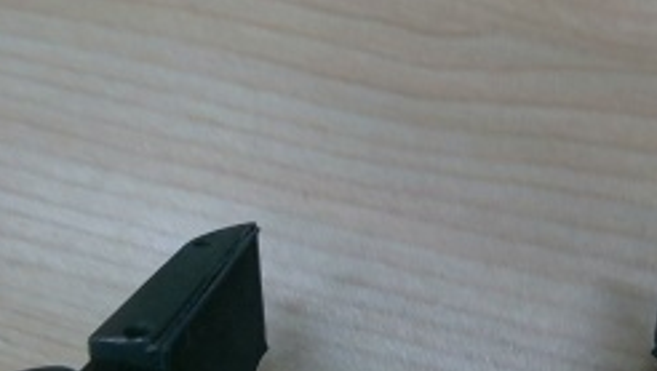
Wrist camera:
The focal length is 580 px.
Is the point at (599, 156) set back farther from the camera than the point at (164, 52)?
Answer:
no
Which one's nearer, the point at (14, 353) or the point at (73, 65)?
Answer:
Pretty sure it's the point at (14, 353).
how about the point at (172, 97), is it farther than 56 millimeters from the camera
Answer:
yes
